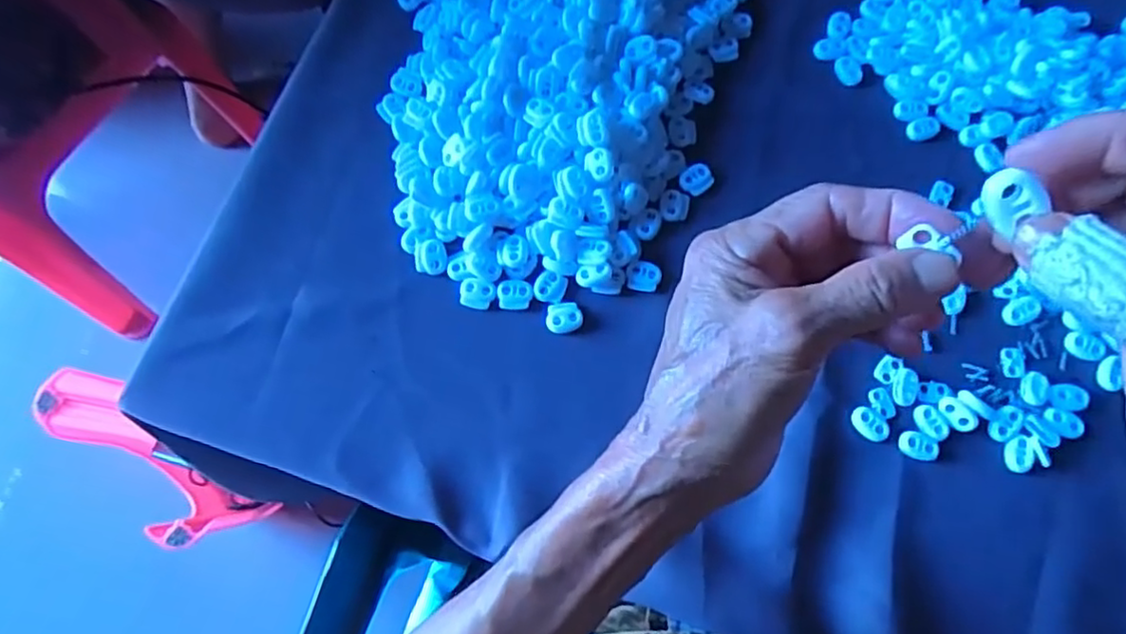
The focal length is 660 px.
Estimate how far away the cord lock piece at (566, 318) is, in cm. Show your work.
Edges: (545, 318), (583, 318)
Real size ≈ 2.3 cm
Size in pixels = 583 − 545 = 38 px
Depth = focal length × real size ÷ size in pixels = 660 × 2.3 ÷ 38 = 39.9 cm
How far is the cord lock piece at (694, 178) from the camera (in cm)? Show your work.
Edges: (682, 190), (710, 169)
Real size ≈ 2.3 cm
Size in pixels = √((710 − 682)² + (190 − 169)²) = 35 px
Depth = focal length × real size ÷ size in pixels = 660 × 2.3 ÷ 35 = 43.4 cm
